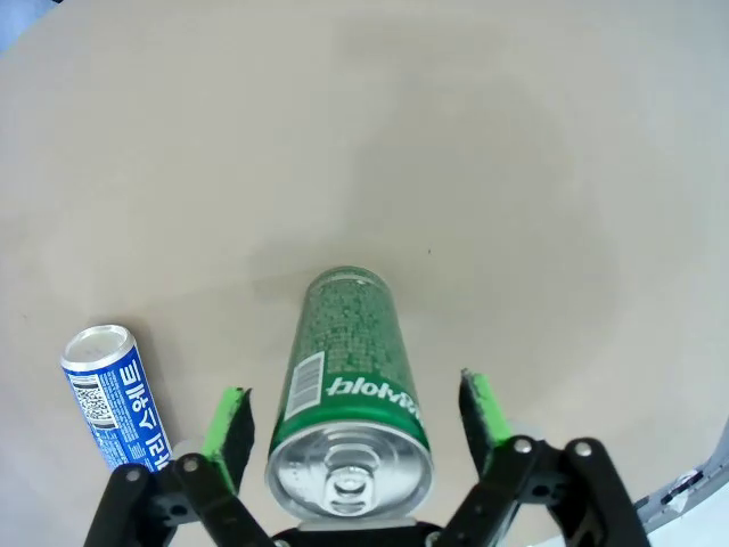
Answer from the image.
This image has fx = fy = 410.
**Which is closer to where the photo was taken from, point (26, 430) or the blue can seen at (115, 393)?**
blue can seen at (115, 393)

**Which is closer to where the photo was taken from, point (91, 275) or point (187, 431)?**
point (91, 275)

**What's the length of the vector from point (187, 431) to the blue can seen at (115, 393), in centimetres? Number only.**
8.3

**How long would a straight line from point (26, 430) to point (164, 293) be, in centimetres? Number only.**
24.6

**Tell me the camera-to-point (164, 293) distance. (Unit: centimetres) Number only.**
22.9

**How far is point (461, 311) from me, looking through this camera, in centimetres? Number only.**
24.4

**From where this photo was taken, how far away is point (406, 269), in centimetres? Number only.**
23.2

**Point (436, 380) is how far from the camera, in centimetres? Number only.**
26.3

